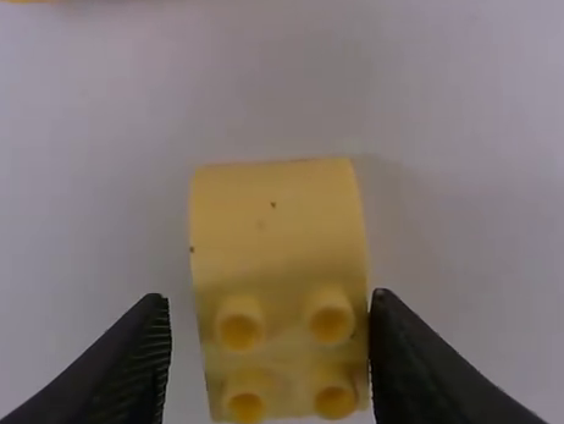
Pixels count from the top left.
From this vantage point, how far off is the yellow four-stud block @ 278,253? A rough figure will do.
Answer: 3 inches
